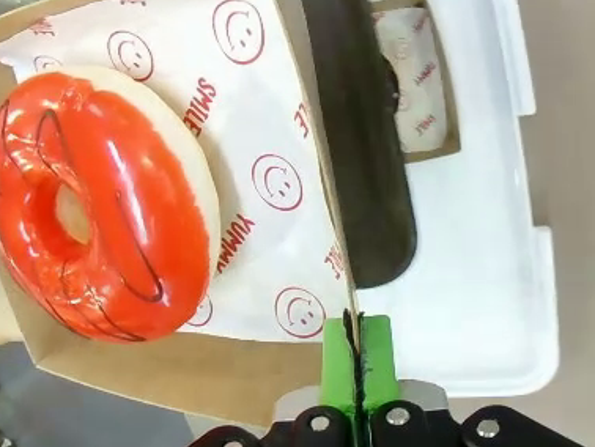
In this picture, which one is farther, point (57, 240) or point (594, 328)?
point (594, 328)

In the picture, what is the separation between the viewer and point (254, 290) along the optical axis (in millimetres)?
201

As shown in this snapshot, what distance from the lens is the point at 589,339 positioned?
49.8 cm

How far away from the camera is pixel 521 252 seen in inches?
18.78

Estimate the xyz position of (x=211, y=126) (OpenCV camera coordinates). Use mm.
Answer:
(-27, -30, 174)

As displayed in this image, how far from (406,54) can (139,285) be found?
337 millimetres

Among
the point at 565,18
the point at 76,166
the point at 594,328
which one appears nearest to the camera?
the point at 76,166

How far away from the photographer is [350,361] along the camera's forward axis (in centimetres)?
13.2

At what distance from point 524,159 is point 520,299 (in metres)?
0.13

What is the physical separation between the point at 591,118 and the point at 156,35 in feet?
1.26

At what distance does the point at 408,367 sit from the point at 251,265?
0.40 metres

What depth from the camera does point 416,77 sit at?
0.44 m

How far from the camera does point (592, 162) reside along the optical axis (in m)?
0.44

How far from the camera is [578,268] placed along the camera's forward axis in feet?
1.56

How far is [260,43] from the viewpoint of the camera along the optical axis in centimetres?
15.7

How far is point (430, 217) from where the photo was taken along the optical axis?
19.18 inches

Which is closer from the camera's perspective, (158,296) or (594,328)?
(158,296)

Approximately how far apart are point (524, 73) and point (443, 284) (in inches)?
7.89

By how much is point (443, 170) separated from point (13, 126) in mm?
370

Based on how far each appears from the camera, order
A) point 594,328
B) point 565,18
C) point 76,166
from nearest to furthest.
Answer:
point 76,166 < point 565,18 < point 594,328

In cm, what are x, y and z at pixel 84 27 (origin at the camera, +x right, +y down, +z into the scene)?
(-7.3, -6.6, 17.7)

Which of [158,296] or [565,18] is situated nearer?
[158,296]

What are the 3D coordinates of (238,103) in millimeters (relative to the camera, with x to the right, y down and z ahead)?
(-18, -36, 167)
